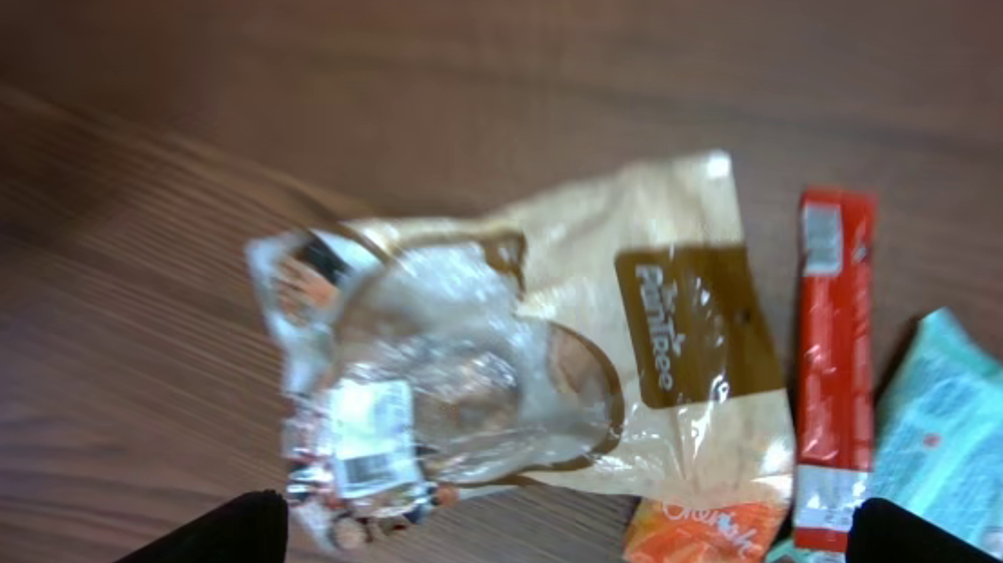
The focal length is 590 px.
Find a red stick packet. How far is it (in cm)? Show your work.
Pixel: (835, 379)
Edge pixels: (831, 551), (840, 191)
Apparent size = sqrt((840 - 831)^2 + (551 - 191)^2) = 360 px
Real size ≈ 15.5 cm
Depth = focal length * real size / apparent size = 590 * 15.5 / 360 = 25.4 cm
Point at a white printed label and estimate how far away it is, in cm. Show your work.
Pixel: (377, 466)
Edge pixels: (367, 383), (379, 490)
Apparent size = sqrt((379 - 367)^2 + (490 - 383)^2) = 108 px
Real size ≈ 4.7 cm
Depth = focal length * real size / apparent size = 590 * 4.7 / 108 = 25.7 cm
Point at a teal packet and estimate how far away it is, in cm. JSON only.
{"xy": [987, 442], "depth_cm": 23.3}
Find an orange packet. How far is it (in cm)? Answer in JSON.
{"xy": [697, 547], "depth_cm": 24.8}
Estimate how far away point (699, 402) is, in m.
0.246
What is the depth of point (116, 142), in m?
0.316
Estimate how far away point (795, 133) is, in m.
0.271
